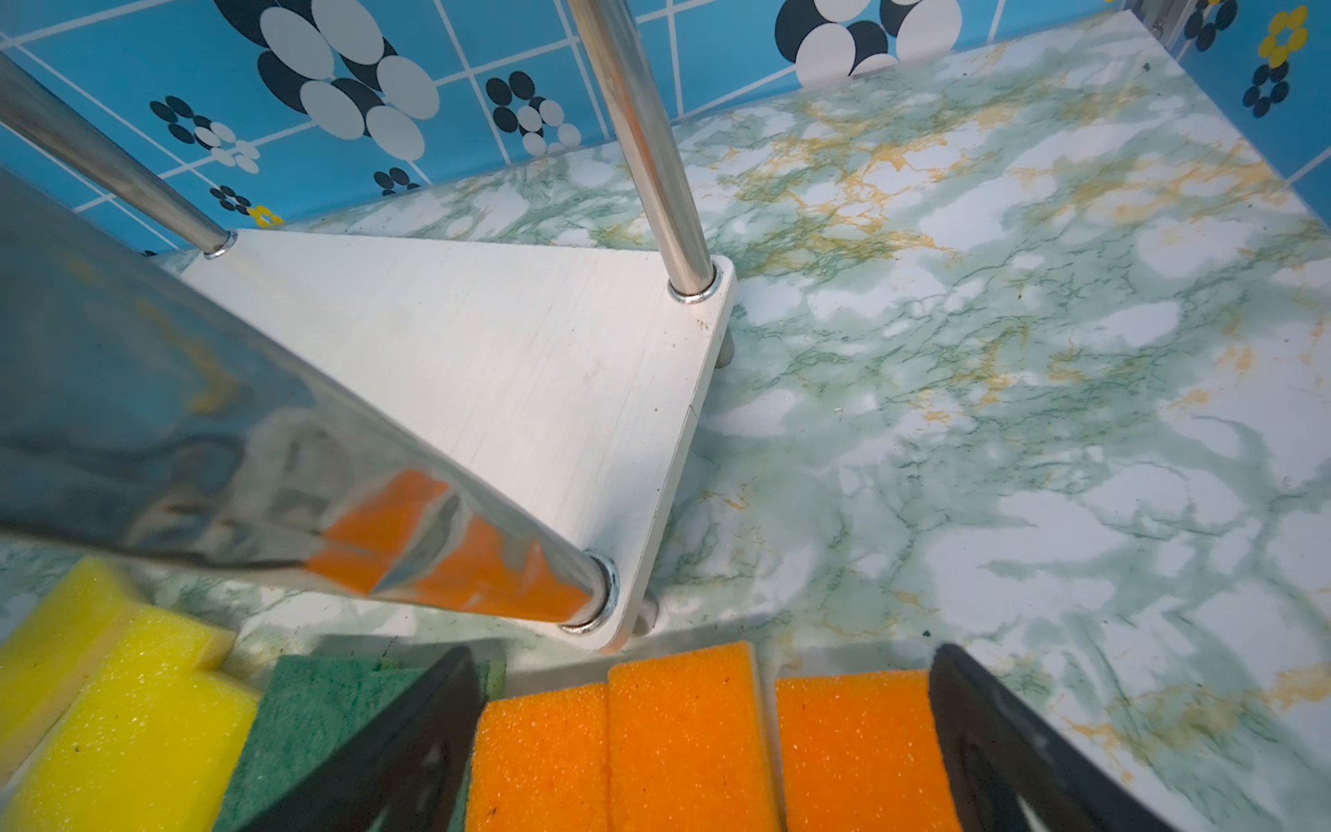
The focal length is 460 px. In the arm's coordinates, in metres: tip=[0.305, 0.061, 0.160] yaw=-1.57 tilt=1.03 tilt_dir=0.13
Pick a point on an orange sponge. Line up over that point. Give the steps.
Orange sponge: pixel (690, 767)
Going straight down, the gripper lands at: (764, 688)
Error right in the image ≈ -0.032 m
Error up in the image ≈ -0.026 m
Image right, in the arm's axes = (cos(yaw), sin(yaw)) = (cos(-1.57), sin(-1.57)) = (0.001, -1.000)
Image up, in the arm's axes = (-sin(yaw), cos(yaw)) = (1.000, 0.001)
Move = error right × image right + error up × image up = -0.032 × (0.001, -1.000) + (-0.026) × (1.000, 0.001) = (-0.026, 0.032) m
Target = tip + move = (0.305, 0.061) + (-0.026, 0.032) = (0.279, 0.093) m
Length of the move = √((-0.026)² + 0.032²) = 0.041 m
Lined up already (within 0.02 m)? 0.041 ≥ 0.02, so no
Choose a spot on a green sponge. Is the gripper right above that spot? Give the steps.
Green sponge: pixel (326, 695)
Going straight down, the gripper lands at: (764, 688)
Error right in the image ≈ -0.236 m
Error up in the image ≈ 0.000 m
Image right, in the arm's axes = (cos(yaw), sin(yaw)) = (cos(-1.57), sin(-1.57)) = (0.001, -1.000)
Image up, in the arm's axes = (-sin(yaw), cos(yaw)) = (1.000, 0.001)
Move = error right × image right + error up × image up = -0.236 × (0.001, -1.000) + 0.000 × (1.000, 0.001) = (0.000, 0.236) m
Target = tip + move = (0.305, 0.061) + (0.000, 0.236) = (0.305, 0.297) m
Length of the move = √(0.000² + 0.236²) = 0.236 m
Lined up (within 0.02 m)? 0.236 ≥ 0.02, so no
